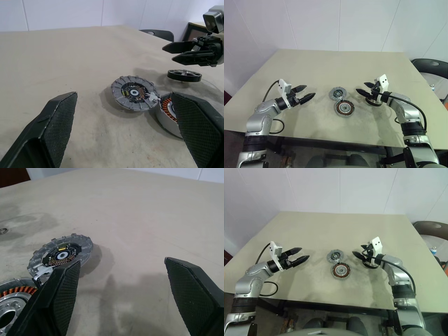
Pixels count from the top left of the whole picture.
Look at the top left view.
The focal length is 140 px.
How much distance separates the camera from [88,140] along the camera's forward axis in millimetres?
187

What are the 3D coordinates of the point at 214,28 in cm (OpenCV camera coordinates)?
(20.3, -11.3, 27.1)

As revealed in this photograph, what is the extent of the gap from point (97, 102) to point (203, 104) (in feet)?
0.638

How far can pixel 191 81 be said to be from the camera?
27.8cm

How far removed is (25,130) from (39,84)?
9.46 inches

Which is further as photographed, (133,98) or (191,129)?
(133,98)

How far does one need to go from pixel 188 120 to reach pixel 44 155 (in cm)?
7.6

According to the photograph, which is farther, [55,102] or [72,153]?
[72,153]

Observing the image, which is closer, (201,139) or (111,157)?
(201,139)

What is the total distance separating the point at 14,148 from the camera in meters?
0.055

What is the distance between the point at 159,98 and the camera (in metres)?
0.225

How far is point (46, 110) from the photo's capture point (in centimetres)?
7.0

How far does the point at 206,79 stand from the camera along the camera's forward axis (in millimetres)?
367

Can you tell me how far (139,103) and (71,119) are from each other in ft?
0.465

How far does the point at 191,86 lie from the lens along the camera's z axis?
0.329m

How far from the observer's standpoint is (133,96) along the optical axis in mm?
229

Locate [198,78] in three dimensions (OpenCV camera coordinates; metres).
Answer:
(0.173, -0.014, 0.275)

